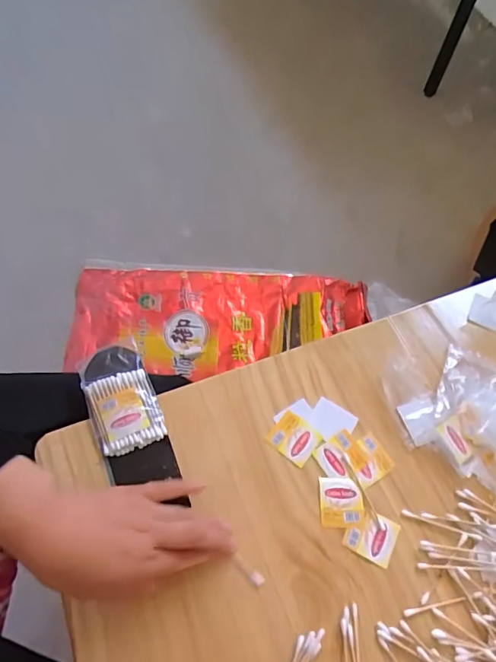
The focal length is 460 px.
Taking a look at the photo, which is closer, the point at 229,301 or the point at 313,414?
the point at 313,414

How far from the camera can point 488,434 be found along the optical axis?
0.446 meters

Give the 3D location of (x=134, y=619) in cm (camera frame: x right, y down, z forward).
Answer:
(-9.0, 22.9, 36.7)

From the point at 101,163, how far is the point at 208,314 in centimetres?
41.0

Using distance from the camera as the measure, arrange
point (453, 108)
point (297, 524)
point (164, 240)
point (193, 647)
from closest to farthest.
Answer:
point (193, 647) → point (297, 524) → point (164, 240) → point (453, 108)

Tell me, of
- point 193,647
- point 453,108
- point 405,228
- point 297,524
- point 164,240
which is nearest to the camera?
point 193,647

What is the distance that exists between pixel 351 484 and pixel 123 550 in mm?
209

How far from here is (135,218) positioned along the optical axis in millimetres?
1176

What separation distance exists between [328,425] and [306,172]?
959 mm

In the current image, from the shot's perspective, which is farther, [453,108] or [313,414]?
[453,108]

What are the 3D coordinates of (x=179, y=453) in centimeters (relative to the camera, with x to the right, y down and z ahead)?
(-6.3, 11.3, 42.7)

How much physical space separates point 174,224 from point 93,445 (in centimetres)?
89.9

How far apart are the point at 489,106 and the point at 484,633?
5.853 feet

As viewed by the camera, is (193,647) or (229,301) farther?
(229,301)

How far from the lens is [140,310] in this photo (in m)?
1.111

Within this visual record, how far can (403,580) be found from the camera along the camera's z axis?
0.393 m

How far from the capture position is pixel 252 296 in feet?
3.799

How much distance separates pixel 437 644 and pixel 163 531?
0.238 metres

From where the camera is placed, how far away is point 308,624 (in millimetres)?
371

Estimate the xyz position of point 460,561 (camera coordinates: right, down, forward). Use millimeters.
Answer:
(183, 199, 397)

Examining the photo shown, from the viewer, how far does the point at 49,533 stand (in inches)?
12.38

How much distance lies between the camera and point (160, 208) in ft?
3.879

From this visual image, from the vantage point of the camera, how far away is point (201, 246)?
4.298 ft
